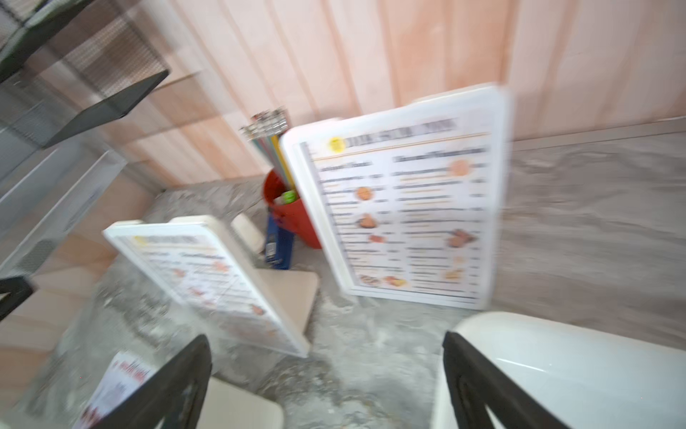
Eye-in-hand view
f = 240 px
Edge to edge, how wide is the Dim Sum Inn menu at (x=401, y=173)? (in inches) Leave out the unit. 6.9
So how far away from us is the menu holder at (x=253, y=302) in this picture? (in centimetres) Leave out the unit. 25.8
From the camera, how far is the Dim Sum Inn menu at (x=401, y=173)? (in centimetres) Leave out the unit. 20.2
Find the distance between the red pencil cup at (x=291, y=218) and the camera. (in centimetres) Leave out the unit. 33.5
